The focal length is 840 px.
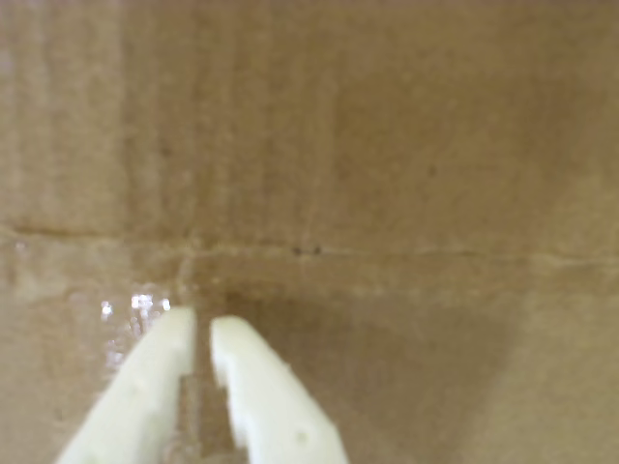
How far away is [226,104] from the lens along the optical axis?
83 millimetres

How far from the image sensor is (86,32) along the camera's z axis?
8.0 centimetres

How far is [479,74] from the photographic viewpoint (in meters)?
0.083

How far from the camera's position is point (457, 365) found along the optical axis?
9.8 cm

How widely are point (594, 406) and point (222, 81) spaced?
6.1cm

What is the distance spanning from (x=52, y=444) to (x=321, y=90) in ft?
0.175

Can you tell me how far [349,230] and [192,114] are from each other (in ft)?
0.069

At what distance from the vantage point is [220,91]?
82 mm

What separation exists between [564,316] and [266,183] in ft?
0.127

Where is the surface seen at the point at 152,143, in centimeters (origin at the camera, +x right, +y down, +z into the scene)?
(-1.7, -0.9, 8.4)

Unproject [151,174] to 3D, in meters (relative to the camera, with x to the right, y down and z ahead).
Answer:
(-0.017, -0.005, 0.086)

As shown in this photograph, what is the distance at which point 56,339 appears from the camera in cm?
9.2

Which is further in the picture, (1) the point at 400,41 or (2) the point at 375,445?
(2) the point at 375,445

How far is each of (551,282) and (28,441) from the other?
6.4 centimetres

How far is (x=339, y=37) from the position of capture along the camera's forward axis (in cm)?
8.0

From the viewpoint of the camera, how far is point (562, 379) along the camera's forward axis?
0.099 meters

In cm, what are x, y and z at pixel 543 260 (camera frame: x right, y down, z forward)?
(2.6, 0.4, 9.3)

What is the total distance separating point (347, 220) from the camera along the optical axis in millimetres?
89
